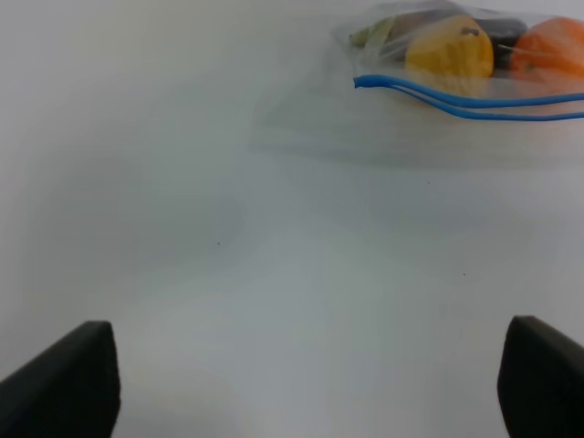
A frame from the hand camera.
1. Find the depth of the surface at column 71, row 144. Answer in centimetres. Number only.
49.5
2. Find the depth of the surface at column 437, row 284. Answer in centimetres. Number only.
43.3
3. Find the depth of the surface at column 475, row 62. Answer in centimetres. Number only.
47.7
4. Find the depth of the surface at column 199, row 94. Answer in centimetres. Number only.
54.2
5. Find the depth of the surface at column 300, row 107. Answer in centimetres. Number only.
54.0
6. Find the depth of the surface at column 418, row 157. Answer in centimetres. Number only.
51.0
